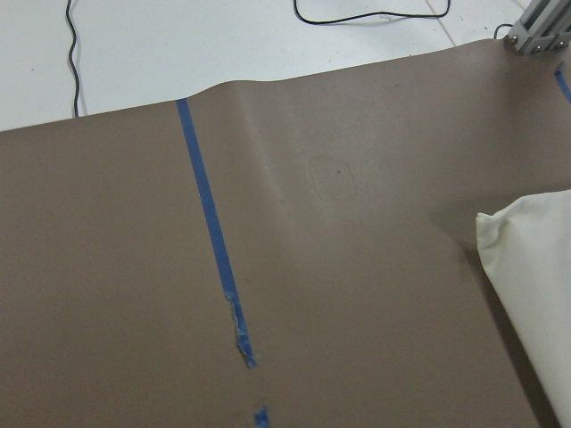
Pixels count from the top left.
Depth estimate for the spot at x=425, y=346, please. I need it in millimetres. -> 319 mm.
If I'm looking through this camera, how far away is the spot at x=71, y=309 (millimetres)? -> 309 mm.
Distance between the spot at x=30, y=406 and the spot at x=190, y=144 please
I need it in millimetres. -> 234 mm.
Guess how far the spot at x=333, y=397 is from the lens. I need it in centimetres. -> 29.9 cm.
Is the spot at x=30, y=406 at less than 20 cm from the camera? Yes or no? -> No.
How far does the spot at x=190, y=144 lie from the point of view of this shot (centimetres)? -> 37.7 cm.
